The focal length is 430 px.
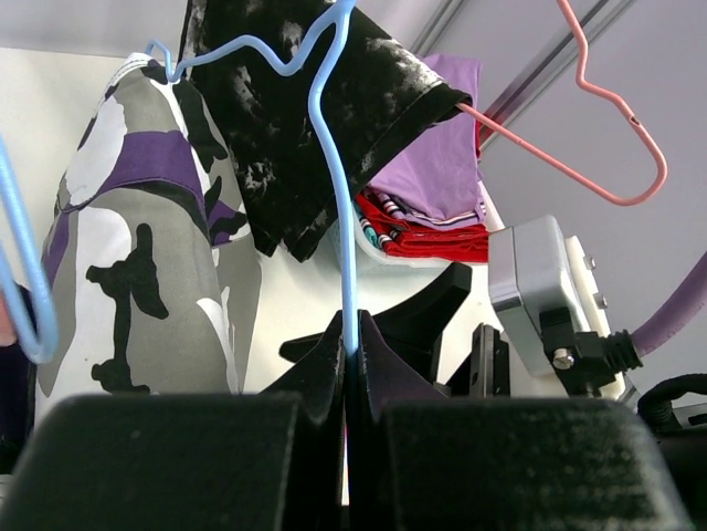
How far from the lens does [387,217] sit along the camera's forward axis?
0.491 m

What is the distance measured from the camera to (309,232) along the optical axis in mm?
379

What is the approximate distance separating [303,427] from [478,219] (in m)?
0.593

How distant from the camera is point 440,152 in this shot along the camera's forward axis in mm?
593

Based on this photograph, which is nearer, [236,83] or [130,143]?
[130,143]

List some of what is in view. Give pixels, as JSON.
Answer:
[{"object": "blue hanger", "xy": [346, 289]}]

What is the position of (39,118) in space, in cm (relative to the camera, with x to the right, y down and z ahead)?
(-35.2, -16.6, 47.3)

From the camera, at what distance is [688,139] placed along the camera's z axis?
61.3 centimetres

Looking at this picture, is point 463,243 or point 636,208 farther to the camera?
point 636,208

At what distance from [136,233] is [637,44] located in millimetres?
737

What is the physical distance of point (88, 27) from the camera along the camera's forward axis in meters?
0.541

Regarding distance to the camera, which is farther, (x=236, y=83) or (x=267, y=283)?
(x=267, y=283)

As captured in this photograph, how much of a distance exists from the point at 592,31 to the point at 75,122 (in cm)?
65.2

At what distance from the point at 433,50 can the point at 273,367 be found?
738mm

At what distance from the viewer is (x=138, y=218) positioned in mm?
214

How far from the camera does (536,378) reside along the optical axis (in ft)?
0.450

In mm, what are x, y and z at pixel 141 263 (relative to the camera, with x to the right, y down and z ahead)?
(-101, -2, 202)

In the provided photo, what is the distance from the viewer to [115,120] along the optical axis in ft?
0.805
